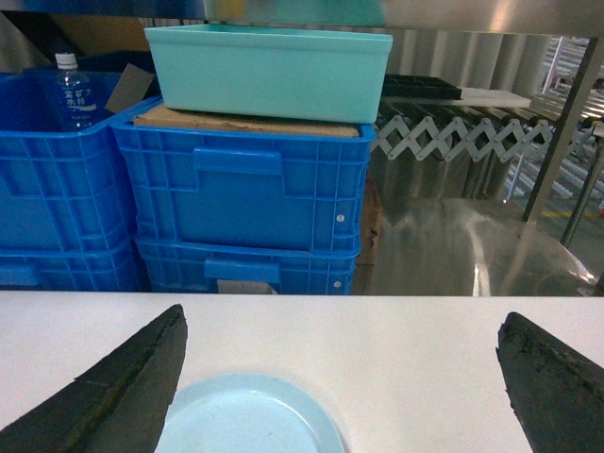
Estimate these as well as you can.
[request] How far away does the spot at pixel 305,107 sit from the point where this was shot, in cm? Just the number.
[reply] 49.9
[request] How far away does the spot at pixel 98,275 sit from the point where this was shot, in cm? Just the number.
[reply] 50.4
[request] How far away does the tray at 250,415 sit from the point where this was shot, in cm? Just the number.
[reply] 35.0
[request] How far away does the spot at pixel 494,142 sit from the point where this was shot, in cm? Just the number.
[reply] 139.0
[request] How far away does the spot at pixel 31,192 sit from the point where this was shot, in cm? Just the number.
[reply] 44.1
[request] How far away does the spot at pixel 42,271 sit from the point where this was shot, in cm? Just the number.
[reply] 49.7
